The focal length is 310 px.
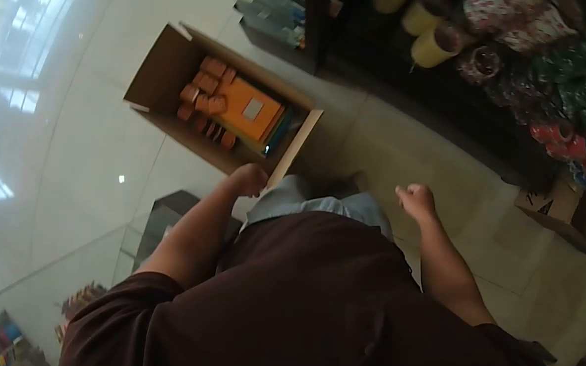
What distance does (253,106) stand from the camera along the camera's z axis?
125.2cm

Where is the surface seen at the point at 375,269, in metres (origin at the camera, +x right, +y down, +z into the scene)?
(0.089, 0.096, 0.314)

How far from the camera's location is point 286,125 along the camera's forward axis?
137.3 centimetres

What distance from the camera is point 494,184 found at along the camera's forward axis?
52.55 inches

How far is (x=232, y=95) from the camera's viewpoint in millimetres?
1246

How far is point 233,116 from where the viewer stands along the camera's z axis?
1265mm

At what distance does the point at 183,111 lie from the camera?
4.182ft

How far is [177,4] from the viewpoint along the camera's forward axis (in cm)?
127.5

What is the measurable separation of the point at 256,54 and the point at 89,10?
5.027 feet

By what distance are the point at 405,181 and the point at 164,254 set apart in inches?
49.79

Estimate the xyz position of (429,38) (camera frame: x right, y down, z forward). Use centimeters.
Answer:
(34.1, -35.8, 64.5)

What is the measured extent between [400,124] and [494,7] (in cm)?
99.2

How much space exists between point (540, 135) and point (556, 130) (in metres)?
0.095

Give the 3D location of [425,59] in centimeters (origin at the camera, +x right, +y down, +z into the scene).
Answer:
(36.8, -33.8, 73.4)

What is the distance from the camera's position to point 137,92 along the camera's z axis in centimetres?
97.0

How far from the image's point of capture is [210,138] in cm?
135.4

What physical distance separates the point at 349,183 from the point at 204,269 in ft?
3.358
